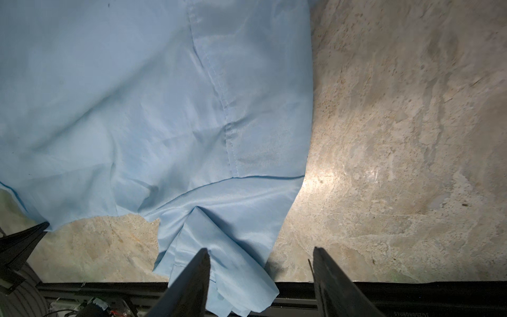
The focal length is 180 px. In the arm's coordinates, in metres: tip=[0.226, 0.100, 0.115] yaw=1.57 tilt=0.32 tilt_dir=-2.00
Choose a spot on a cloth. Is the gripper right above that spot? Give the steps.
Cloth: pixel (157, 97)
Going straight down, the gripper lands at: (286, 171)
Offset right in the picture: about -0.152 m
Offset up in the picture: about 0.072 m
Picture right, in the arm's axes = (cos(yaw), sin(yaw)) = (cos(1.57), sin(1.57)) = (0.001, 1.000)
Picture up, in the arm's axes = (-sin(yaw), cos(yaw)) = (-1.000, 0.001)
Move = offset right * picture right + offset up * picture up = -0.152 * (0.001, 1.000) + 0.072 * (-1.000, 0.001) = (-0.072, -0.152) m
New position = tip + move = (0.226, 0.100) + (-0.072, -0.152) = (0.154, -0.052) m
Length of the move = sqrt((-0.072)^2 + (-0.152)^2) = 0.168 m
Lined up (within 0.02 m)? 0.168 >= 0.02, so no
